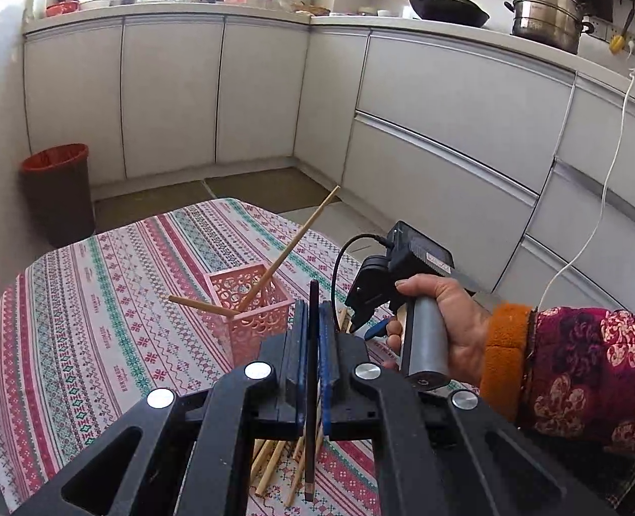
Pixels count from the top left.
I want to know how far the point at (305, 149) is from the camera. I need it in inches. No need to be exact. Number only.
55
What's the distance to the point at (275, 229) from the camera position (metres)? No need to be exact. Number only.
0.61
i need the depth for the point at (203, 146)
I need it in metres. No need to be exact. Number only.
1.21
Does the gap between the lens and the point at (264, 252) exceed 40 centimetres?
yep
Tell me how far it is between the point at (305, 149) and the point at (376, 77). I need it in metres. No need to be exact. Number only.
0.54
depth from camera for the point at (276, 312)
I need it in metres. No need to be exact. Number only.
0.32
